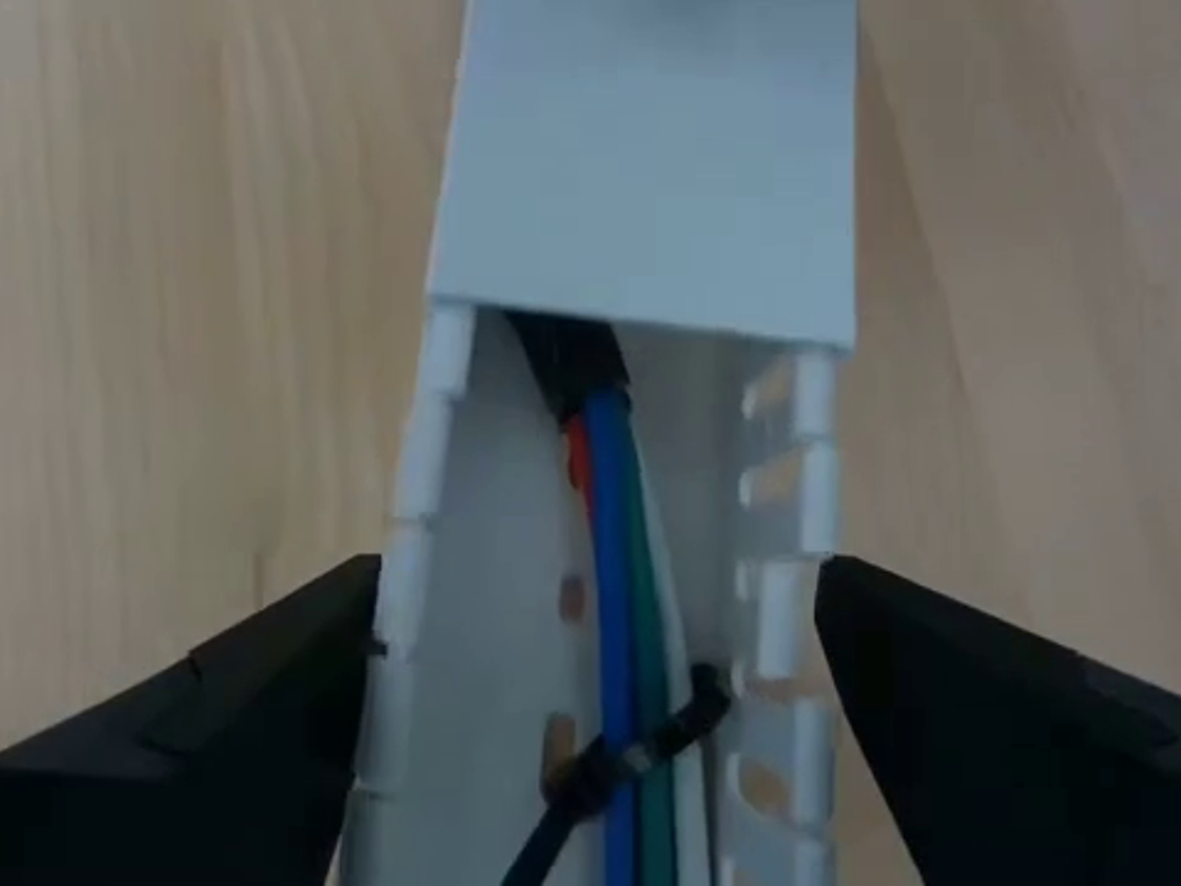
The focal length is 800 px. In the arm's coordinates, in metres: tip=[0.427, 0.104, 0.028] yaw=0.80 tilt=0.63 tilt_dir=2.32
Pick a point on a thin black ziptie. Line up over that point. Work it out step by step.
Thin black ziptie: at (643, 749)
Where the gripper would land: (610, 597)
Gap right in the image ≈ 0.005 m
Gap up in the image ≈ -0.022 m
Image right, in the arm's axes = (cos(yaw), sin(yaw)) = (cos(0.80), sin(0.80)) = (0.697, 0.717)
Image up, in the arm's axes = (-sin(yaw), cos(yaw)) = (-0.717, 0.697)
Move = gap right × image right + gap up × image up = 0.005 × (0.697, 0.717) + (-0.022) × (-0.717, 0.697) = (0.019, -0.012) m
Goal = tip + move = (0.427, 0.104) + (0.019, -0.012) = (0.446, 0.092) m
Length of the move = √(0.019² + (-0.012)²) = 0.022 m
Lined up before the move (within 0.02 m)? 0.022 ≥ 0.02, so no
